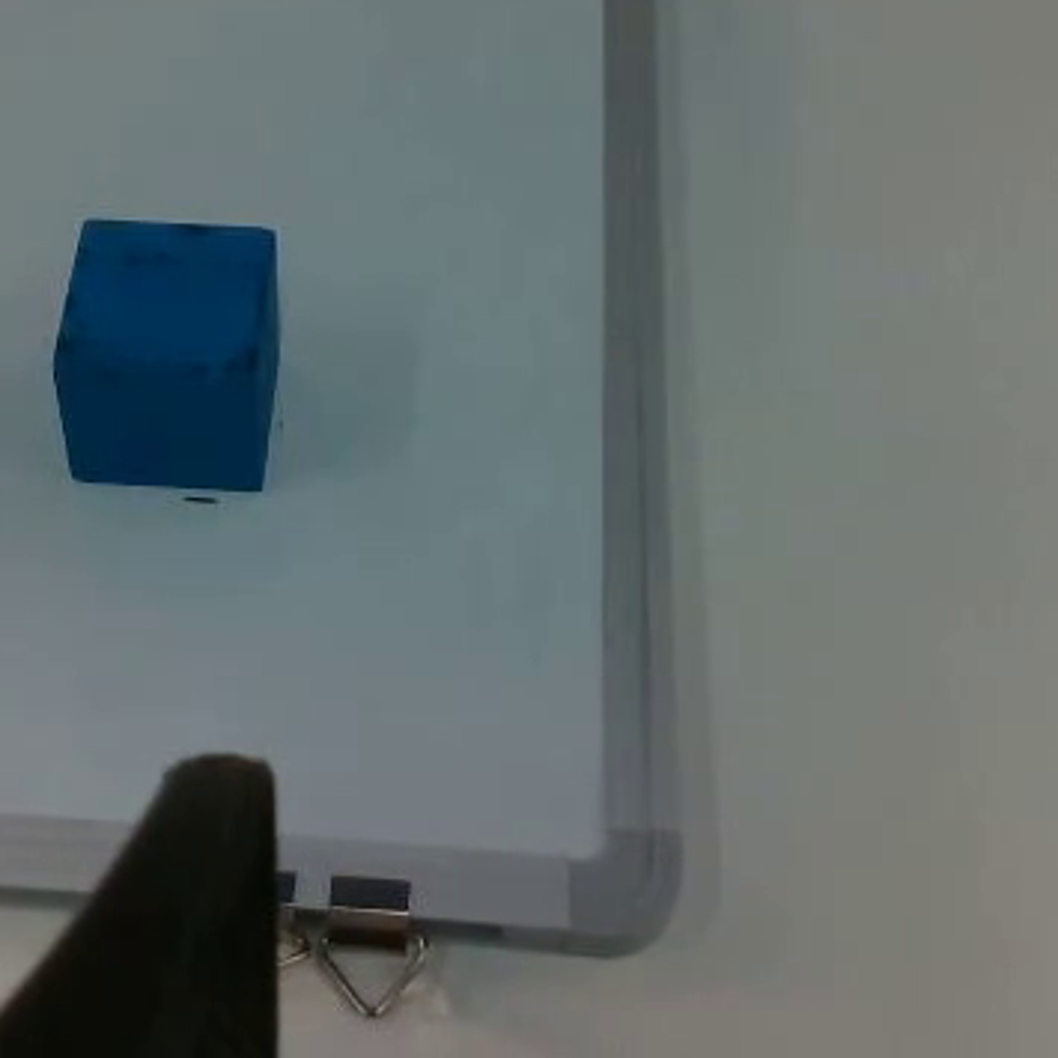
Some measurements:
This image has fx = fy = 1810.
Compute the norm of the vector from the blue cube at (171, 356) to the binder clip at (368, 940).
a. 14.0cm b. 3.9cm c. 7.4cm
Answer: a.
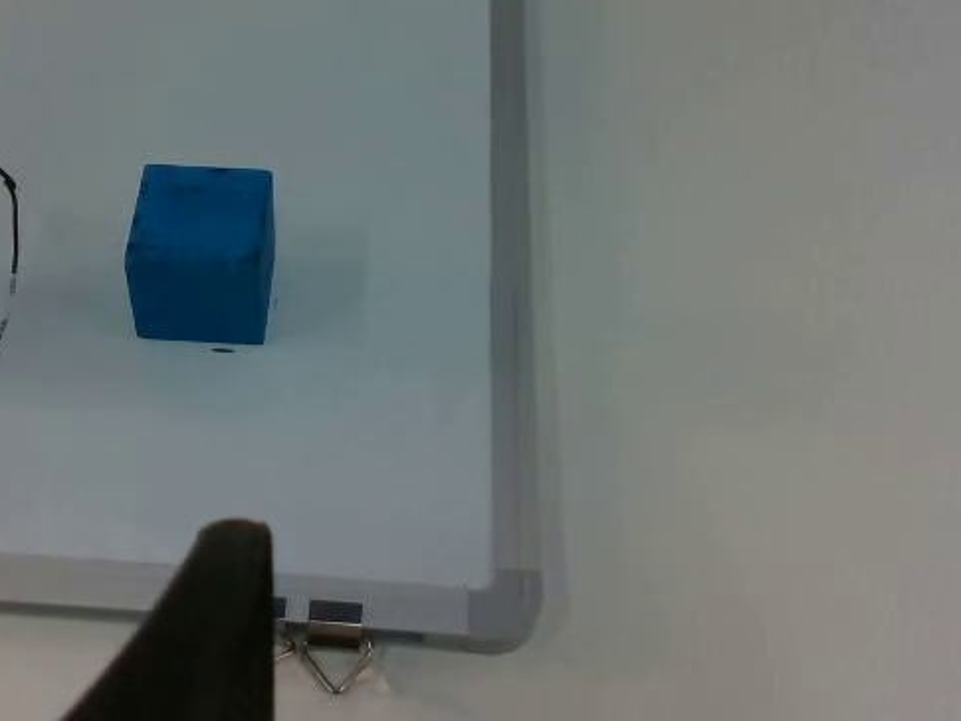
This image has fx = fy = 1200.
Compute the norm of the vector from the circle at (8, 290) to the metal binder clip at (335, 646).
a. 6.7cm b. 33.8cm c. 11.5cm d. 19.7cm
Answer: d.
